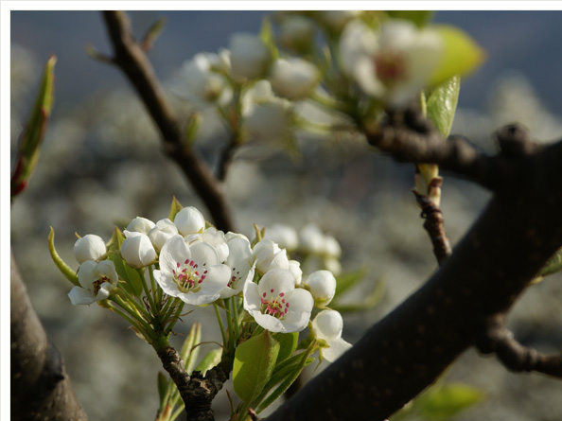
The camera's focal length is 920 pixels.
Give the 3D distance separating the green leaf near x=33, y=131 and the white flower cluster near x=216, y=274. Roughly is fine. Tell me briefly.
Roughly 0.10 m.

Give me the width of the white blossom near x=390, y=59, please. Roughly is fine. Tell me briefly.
About 0.03 m, judging by the image.

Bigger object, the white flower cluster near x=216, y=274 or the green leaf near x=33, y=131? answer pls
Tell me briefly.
The white flower cluster.

